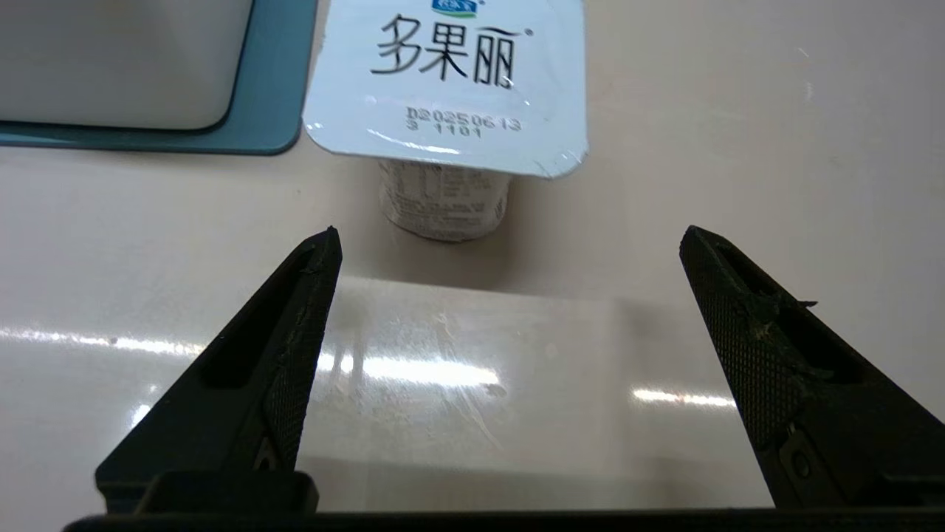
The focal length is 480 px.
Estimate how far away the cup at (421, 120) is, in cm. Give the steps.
Physical size ≈ 6.8 cm
Endpoints: (303, 120), (586, 120)
Size in the image = 586 − 303 = 283 px
Depth = focal length × physical size ÷ size in the image = 480 × 6.8 ÷ 283 = 11.5 cm
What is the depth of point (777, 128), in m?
0.20
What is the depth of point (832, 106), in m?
0.21
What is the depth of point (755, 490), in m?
0.14
